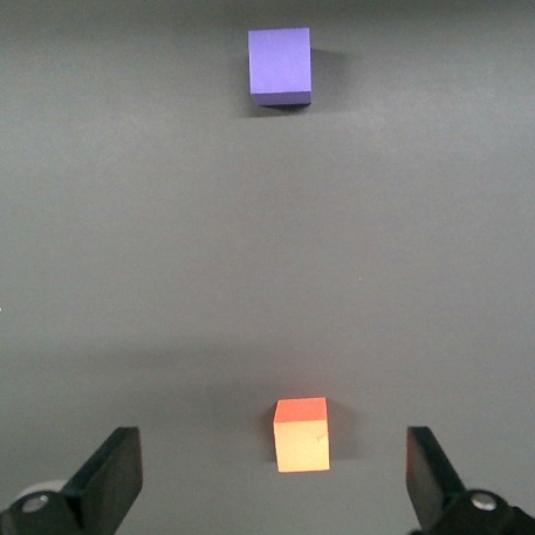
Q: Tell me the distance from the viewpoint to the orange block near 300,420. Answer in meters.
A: Maybe 0.513 m.
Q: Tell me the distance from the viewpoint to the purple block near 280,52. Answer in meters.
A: Maybe 0.440 m.
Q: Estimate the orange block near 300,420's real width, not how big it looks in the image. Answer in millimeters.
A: 60 mm
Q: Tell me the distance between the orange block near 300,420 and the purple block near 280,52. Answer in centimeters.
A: Around 38.9 cm, point to point.
